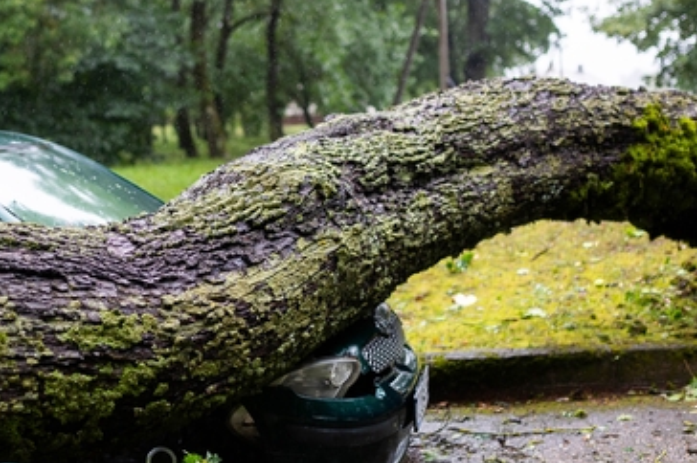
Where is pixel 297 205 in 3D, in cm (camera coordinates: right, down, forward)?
(-20, -10, 419)

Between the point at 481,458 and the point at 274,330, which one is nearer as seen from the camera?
the point at 274,330

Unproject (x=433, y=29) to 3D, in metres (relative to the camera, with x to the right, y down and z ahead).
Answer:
(2.67, -6.41, 34.24)

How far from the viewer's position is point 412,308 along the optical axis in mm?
8432

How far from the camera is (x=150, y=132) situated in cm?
2589

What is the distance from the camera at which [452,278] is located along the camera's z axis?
9.15 meters

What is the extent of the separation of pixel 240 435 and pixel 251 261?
2.36ft

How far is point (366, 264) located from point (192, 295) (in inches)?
37.8

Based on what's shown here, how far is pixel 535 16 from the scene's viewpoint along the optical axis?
36.6m

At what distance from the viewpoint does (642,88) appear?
605 centimetres

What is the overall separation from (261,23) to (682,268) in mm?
20445

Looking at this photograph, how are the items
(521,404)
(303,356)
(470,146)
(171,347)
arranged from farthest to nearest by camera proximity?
(521,404), (470,146), (303,356), (171,347)

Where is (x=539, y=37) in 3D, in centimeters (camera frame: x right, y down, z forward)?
(640, -659, 3698)

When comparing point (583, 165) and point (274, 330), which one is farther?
point (583, 165)

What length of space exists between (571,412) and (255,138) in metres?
24.9

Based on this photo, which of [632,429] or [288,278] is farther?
[632,429]

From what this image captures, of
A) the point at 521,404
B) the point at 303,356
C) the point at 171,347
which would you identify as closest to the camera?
the point at 171,347

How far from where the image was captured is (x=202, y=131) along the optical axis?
27.6 metres

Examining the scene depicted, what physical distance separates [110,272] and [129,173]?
17.9m

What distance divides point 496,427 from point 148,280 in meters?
2.81

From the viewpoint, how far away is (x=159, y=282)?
358 centimetres

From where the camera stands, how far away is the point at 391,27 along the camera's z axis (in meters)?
27.9

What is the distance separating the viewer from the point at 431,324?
7700mm
